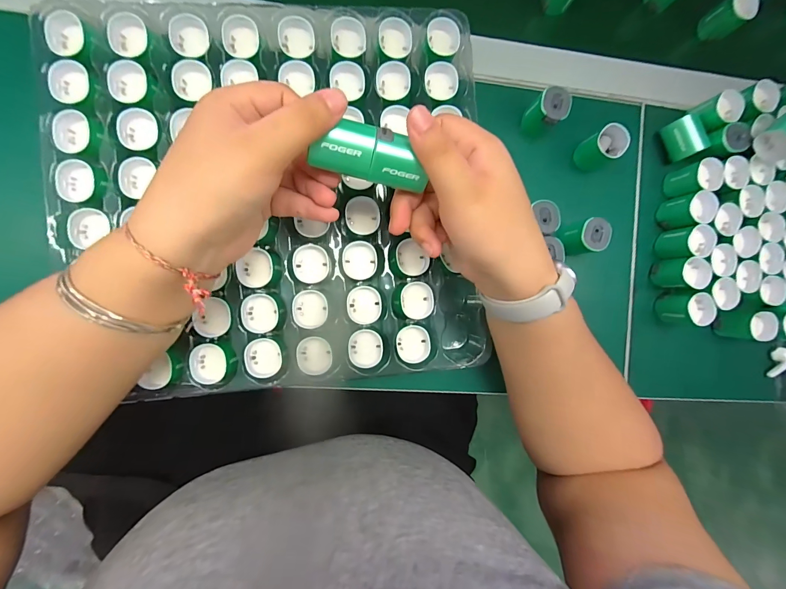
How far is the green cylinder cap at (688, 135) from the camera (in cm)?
33.3
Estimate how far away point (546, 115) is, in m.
0.30
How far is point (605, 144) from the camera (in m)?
0.30
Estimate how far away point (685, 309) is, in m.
0.32
